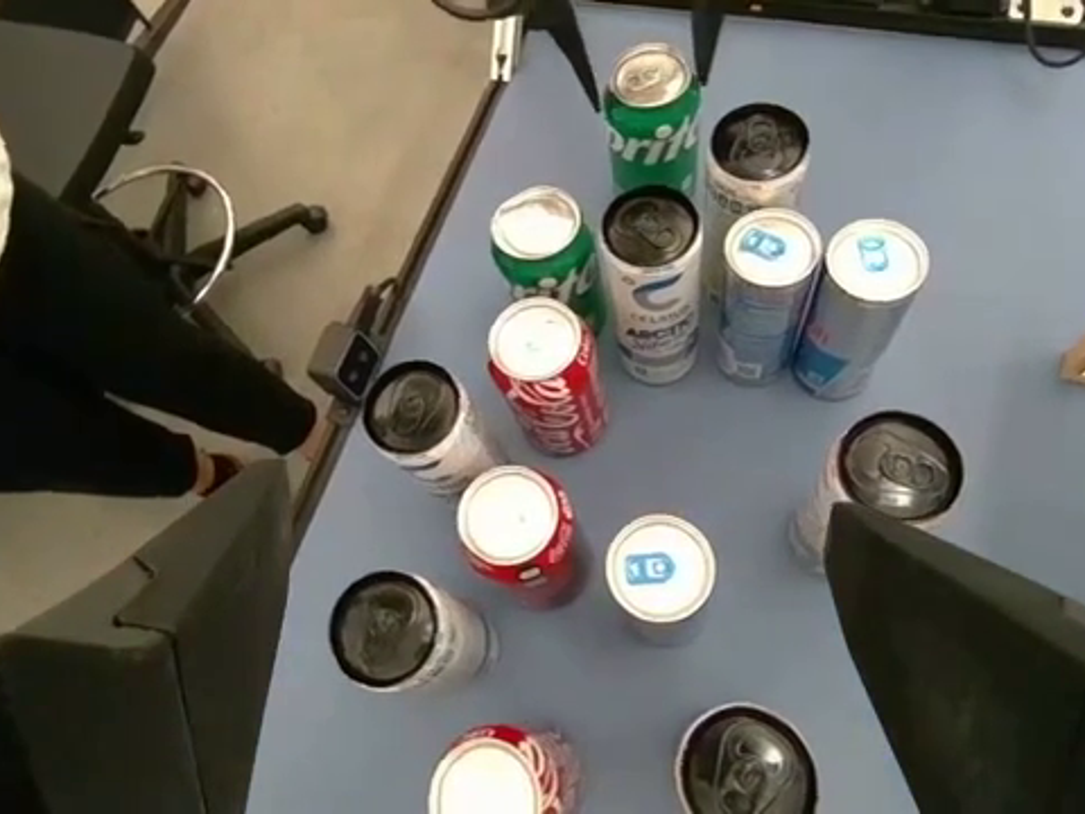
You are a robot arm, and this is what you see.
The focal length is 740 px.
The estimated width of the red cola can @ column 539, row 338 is 2.4 inches.
